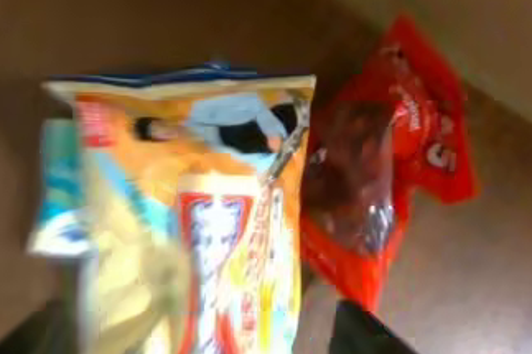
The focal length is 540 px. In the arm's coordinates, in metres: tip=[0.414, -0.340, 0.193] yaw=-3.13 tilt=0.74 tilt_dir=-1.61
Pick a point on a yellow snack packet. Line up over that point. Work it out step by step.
Yellow snack packet: pixel (188, 247)
Spot straight below the gripper: (183, 313)
Error right in the image ~ 0.001 m
Error up in the image ~ 0.027 m
Image right, in the arm's axes = (cos(yaw), sin(yaw)) = (cos(-3.13), sin(-3.13)) = (-1.000, -0.012)
Image up, in the arm's axes = (-sin(yaw), cos(yaw)) = (0.012, -1.000)
Move = error right * image right + error up * image up = 0.001 * (-1.000, -0.012) + 0.027 * (0.012, -1.000) = (-0.001, -0.027) m
Target = tip + move = (0.414, -0.340) + (-0.001, -0.027) = (0.413, -0.367) m
Length of the move = sqrt((-0.001)**2 + (-0.027)**2) = 0.027 m
Lined up already (within 0.02 m)? 0.027 >= 0.02, so no
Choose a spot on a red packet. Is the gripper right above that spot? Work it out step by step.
Red packet: pixel (386, 167)
Spot straight below the gripper: (183, 313)
Error right in the image ~ 0.105 m
Error up in the image ~ 0.074 m
Image right, in the arm's axes = (cos(yaw), sin(yaw)) = (cos(-3.13), sin(-3.13)) = (-1.000, -0.012)
Image up, in the arm's axes = (-sin(yaw), cos(yaw)) = (0.012, -1.000)
Move = error right * image right + error up * image up = 0.105 * (-1.000, -0.012) + 0.074 * (0.012, -1.000) = (-0.104, -0.075) m
Target = tip + move = (0.414, -0.340) + (-0.104, -0.075) = (0.310, -0.415) m
Length of the move = sqrt((-0.104)**2 + (-0.075)**2) = 0.128 m
Lined up (within 0.02 m)? 0.128 >= 0.02, so no
